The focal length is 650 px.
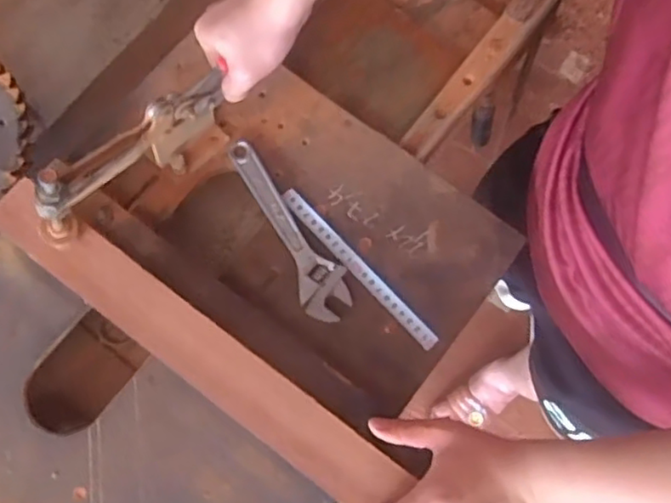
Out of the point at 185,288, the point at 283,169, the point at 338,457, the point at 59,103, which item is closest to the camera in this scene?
the point at 338,457

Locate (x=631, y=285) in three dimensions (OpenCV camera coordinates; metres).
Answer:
(0.227, 0.027, 0.508)

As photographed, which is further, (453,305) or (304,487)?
(453,305)

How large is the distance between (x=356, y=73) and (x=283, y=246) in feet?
0.788

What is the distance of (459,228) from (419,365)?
140 millimetres

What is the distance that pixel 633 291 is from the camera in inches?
20.01

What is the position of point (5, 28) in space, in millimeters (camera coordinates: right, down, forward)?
(-377, -253, 744)

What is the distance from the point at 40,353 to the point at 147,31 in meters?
0.379

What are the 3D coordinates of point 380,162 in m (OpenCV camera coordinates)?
(0.044, -0.087, 0.651)

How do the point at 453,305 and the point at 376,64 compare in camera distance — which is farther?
the point at 376,64

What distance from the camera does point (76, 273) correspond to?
556 mm

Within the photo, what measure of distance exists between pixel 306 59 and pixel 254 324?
33.3 centimetres

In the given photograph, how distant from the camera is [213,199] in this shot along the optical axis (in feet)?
2.251

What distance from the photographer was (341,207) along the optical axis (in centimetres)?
62.9

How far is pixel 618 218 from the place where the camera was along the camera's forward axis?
469mm

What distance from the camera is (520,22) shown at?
72.5 centimetres

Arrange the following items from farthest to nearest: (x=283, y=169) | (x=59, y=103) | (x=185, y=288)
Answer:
(x=59, y=103) → (x=283, y=169) → (x=185, y=288)

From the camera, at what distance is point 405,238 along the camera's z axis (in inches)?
24.48

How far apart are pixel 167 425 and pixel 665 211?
0.420 m

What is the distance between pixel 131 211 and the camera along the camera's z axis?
62.1 cm

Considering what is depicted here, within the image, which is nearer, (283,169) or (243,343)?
(243,343)

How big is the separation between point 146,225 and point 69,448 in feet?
0.681

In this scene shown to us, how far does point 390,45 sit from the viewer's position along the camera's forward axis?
0.749 metres
